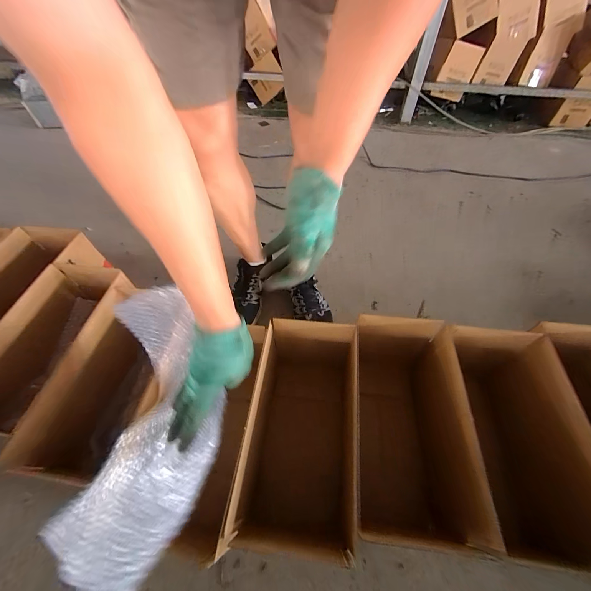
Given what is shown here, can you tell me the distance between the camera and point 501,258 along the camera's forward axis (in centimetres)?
104.5

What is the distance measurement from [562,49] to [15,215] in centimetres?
265.3

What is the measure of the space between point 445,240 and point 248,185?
796mm

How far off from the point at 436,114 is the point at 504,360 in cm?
148.6

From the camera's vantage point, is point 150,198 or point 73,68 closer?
point 73,68

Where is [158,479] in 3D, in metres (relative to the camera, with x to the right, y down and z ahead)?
(-0.166, 0.223, 0.321)

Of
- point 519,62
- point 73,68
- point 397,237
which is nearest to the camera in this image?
point 73,68

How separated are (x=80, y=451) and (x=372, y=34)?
0.777 meters

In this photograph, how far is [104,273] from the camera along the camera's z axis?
28.75 inches

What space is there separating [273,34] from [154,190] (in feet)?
5.211

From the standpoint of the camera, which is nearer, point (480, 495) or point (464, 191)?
point (480, 495)

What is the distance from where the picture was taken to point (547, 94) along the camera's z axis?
1.293 m

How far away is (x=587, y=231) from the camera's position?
3.439 ft

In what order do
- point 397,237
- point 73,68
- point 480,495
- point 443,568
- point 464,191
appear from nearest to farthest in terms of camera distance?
point 73,68 → point 480,495 → point 443,568 → point 397,237 → point 464,191

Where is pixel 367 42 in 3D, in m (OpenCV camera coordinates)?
(0.070, -0.244, 0.256)

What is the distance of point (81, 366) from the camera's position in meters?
0.512

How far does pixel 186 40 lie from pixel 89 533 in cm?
61.9

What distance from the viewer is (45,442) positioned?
1.473ft

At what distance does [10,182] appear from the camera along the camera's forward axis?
1.293 meters

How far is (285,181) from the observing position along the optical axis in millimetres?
1301

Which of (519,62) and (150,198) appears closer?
(150,198)

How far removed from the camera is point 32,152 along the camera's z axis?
1359mm

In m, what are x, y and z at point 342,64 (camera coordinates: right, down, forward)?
(0.050, -0.243, 0.280)
